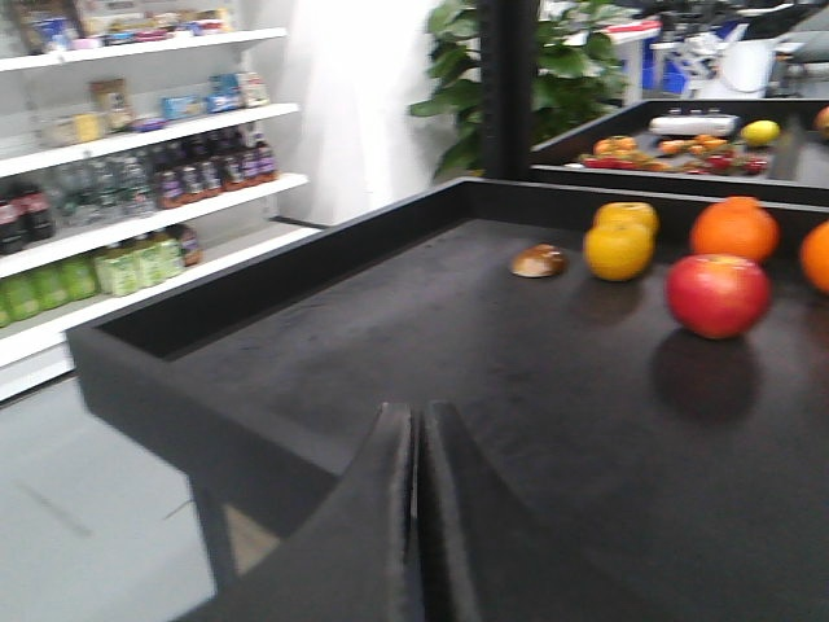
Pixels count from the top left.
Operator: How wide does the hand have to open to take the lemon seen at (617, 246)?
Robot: 87mm
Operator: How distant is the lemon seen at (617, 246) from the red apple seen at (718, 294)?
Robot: 188mm
